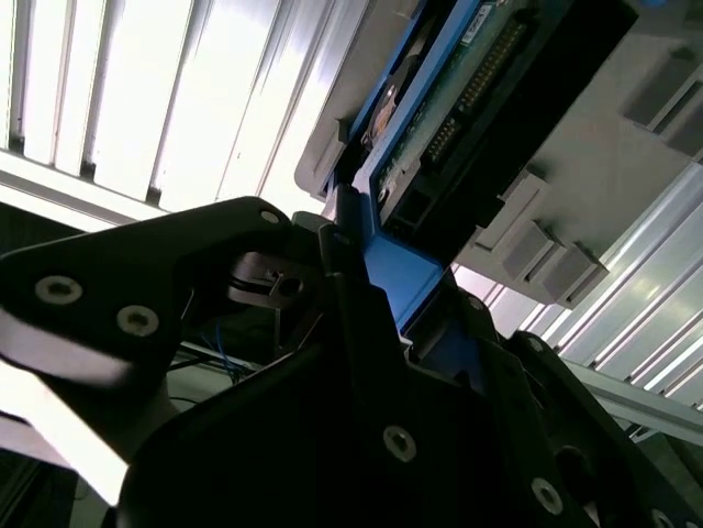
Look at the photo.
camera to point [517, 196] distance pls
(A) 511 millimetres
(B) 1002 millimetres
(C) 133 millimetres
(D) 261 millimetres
D
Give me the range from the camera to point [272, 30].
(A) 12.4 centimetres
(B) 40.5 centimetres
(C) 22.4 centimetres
C
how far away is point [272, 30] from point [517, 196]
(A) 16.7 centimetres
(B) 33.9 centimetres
A
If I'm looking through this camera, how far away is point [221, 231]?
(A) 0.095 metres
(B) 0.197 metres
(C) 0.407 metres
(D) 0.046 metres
A
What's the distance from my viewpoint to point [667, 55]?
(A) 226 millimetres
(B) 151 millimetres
A
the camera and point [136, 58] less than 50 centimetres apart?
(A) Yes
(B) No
A
